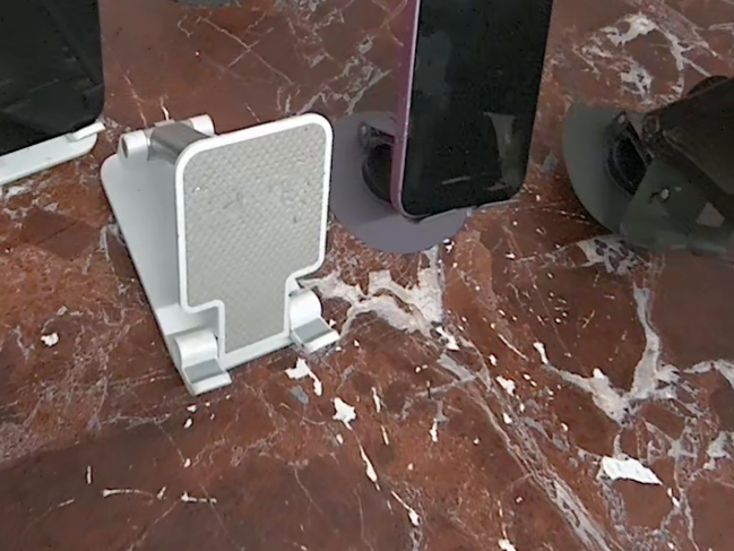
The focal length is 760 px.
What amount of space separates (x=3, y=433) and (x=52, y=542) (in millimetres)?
42

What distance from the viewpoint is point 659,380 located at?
0.41 m

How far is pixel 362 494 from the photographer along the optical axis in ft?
1.07

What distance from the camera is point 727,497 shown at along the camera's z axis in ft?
1.28

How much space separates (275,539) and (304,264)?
0.10m

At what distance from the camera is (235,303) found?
0.30 m

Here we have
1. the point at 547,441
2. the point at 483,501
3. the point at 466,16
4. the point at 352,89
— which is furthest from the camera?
the point at 352,89

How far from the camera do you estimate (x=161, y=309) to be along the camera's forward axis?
0.32 meters

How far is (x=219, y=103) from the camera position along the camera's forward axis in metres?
0.39

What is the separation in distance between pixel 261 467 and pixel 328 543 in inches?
1.43

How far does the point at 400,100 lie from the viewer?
318 mm

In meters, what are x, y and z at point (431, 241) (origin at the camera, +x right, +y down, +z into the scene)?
(0.030, -0.018, 0.399)

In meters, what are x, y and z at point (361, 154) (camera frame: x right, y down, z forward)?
(-0.005, -0.062, 0.408)

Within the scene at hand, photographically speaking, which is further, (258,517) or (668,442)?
(668,442)

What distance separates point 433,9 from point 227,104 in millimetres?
136

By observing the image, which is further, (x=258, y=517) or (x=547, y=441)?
(x=547, y=441)

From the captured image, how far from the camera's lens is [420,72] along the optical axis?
313mm

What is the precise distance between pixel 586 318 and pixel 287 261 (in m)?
0.18

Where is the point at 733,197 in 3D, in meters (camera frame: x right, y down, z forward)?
(0.147, -0.033, 0.340)

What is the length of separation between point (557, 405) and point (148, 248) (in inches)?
7.84

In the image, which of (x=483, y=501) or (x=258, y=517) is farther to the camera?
(x=483, y=501)

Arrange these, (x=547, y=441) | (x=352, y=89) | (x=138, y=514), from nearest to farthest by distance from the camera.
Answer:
1. (x=138, y=514)
2. (x=547, y=441)
3. (x=352, y=89)

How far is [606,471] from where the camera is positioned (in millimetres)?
373
